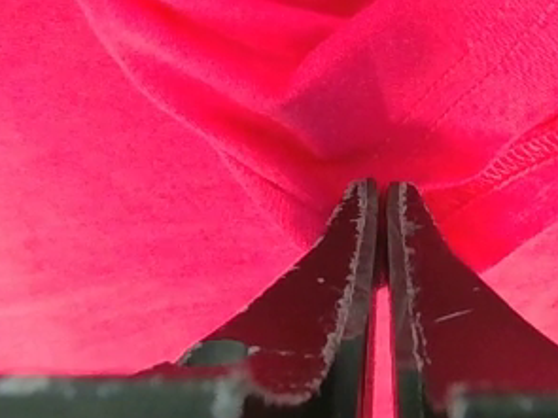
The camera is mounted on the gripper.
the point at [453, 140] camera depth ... 6 in
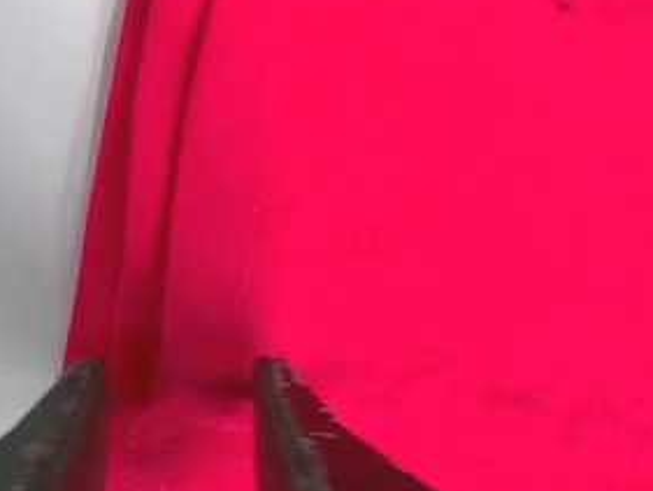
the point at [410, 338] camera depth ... 7 in
